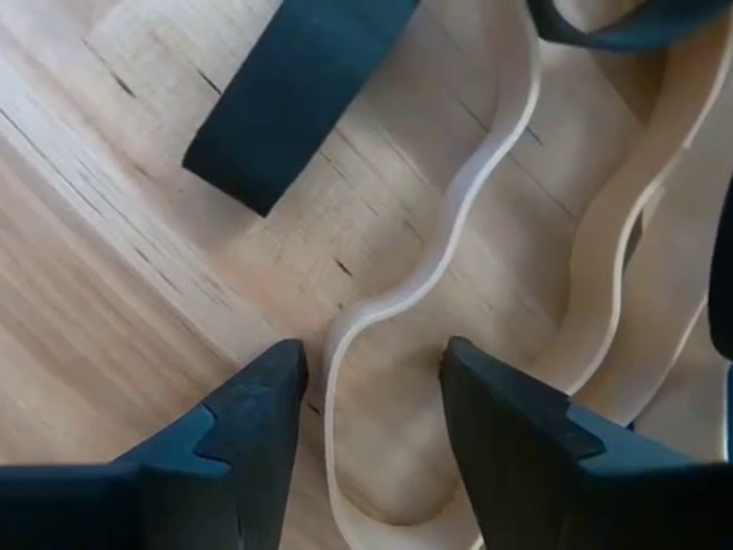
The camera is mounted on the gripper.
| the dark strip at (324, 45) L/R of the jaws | left |
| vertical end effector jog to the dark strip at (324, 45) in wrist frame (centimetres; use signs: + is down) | -6.3 |
